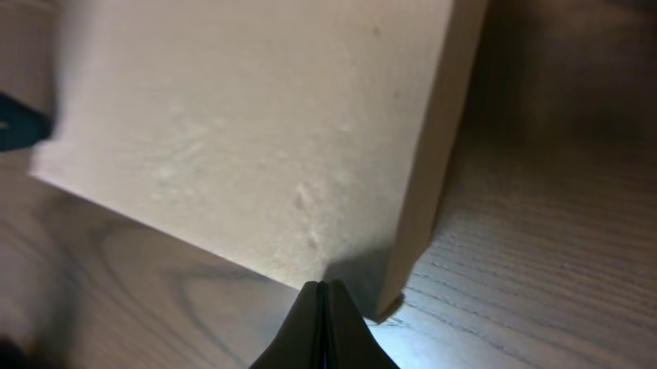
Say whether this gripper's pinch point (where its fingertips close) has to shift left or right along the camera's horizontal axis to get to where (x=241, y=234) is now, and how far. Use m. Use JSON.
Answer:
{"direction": "left", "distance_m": 0.028}

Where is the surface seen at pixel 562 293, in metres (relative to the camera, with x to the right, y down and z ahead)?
(0.116, 0.054, 0.162)

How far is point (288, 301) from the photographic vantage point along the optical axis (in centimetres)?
22.5

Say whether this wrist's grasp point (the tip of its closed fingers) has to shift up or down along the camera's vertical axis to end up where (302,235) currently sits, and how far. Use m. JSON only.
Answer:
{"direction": "up", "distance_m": 0.019}

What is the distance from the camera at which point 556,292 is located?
16.3 centimetres

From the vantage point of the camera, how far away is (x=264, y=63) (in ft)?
0.373

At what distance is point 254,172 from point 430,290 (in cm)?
13.0

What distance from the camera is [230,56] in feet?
0.395

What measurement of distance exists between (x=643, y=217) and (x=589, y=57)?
0.079m

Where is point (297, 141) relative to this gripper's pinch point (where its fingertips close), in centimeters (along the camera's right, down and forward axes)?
(-0.9, -4.8, 1.1)

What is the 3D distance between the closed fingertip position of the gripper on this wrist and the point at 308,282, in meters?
0.010

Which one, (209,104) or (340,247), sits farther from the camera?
(209,104)

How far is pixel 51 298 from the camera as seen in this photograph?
34.1 cm

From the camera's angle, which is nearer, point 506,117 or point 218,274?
point 506,117

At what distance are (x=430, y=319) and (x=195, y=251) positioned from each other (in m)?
0.179

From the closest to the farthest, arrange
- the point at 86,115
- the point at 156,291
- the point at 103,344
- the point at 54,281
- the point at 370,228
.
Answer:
the point at 370,228 → the point at 86,115 → the point at 156,291 → the point at 103,344 → the point at 54,281

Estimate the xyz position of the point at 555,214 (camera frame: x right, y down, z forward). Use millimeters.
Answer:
(115, 16, 165)

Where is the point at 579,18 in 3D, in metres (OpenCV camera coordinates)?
(0.125, -0.081, 0.163)

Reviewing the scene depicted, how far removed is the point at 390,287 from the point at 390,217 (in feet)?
0.078

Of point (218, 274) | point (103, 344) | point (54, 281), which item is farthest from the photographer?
point (54, 281)

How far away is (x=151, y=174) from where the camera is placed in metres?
0.132

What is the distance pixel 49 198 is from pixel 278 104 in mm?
367

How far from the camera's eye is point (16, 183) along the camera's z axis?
1.234 feet

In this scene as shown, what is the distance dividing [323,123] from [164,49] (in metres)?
0.082

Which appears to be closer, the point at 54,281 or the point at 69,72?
the point at 69,72

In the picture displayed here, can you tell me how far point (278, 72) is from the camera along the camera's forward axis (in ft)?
0.364

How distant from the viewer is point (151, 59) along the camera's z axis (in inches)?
5.46
